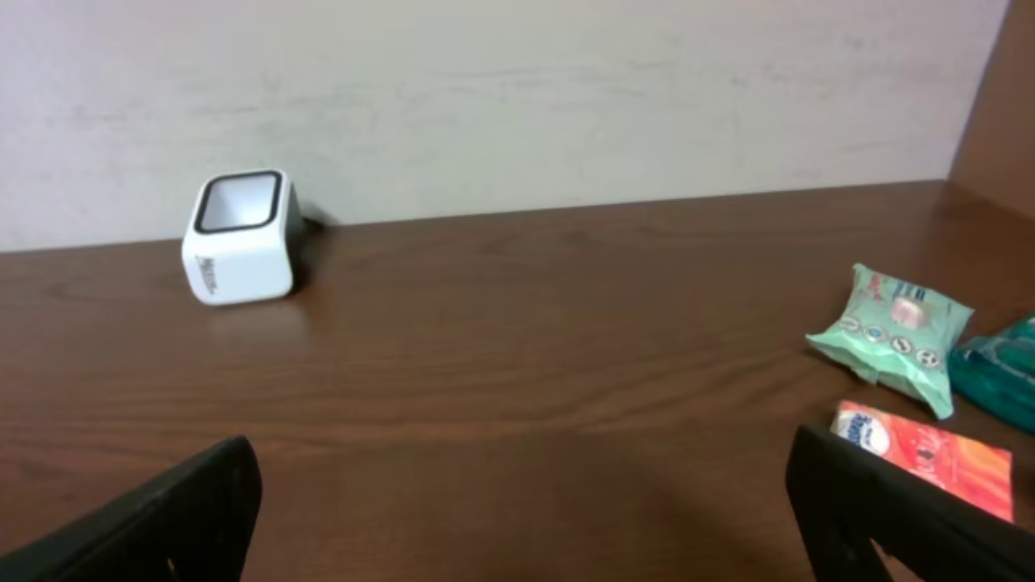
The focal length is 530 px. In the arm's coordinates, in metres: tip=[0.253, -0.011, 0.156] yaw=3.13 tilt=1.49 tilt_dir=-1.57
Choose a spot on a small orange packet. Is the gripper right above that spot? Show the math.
Small orange packet: pixel (954, 461)
Where the gripper would land: below the picture
Gap right in the picture ≈ 0.206 m
Gap up in the picture ≈ 0.117 m
Picture right, in the arm's axes = (cos(yaw), sin(yaw)) = (cos(3.13), sin(3.13)) = (-1.000, 0.012)
Picture up, in the arm's axes = (-sin(yaw), cos(yaw)) = (-0.012, -1.000)
Move = gap right × picture right + gap up × picture up = 0.206 × (-1.000, 0.012) + 0.117 × (-0.012, -1.000) = (-0.207, -0.115) m
New position = tip + move = (0.253, -0.011) + (-0.207, -0.115) = (0.046, -0.126) m
Distance to move = √((-0.207)² + (-0.115)²) = 0.237 m
Lined up (within 0.02 m)? 0.237 ≥ 0.02, so no
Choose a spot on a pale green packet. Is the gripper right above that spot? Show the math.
Pale green packet: pixel (893, 337)
Where the gripper would land: below the picture
Gap right in the picture ≈ 0.232 m
Gap up in the picture ≈ 0.213 m
Picture right, in the arm's axes = (cos(yaw), sin(yaw)) = (cos(3.13), sin(3.13)) = (-1.000, 0.012)
Picture up, in the arm's axes = (-sin(yaw), cos(yaw)) = (-0.012, -1.000)
Move = gap right × picture right + gap up × picture up = 0.232 × (-1.000, 0.012) + 0.213 × (-0.012, -1.000) = (-0.235, -0.210) m
New position = tip + move = (0.253, -0.011) + (-0.235, -0.210) = (0.018, -0.221) m
Distance to move = √((-0.235)² + (-0.210)²) = 0.315 m
Lined up (within 0.02 m)? 0.315 ≥ 0.02, so no
